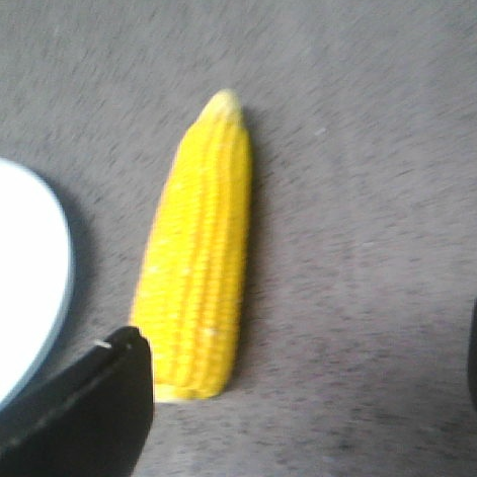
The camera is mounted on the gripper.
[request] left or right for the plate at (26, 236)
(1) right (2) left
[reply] (2)
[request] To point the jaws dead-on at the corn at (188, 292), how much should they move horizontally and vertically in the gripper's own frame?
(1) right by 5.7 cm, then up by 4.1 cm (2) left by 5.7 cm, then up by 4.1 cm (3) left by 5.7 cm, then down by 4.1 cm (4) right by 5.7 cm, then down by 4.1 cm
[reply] (3)
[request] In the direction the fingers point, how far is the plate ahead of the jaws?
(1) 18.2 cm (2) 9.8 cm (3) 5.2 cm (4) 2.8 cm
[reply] (1)
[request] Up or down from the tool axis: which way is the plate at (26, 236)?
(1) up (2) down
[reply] (2)
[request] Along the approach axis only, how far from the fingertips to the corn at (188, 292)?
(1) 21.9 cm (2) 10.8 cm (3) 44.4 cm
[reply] (2)
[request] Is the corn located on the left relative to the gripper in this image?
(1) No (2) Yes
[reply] (2)
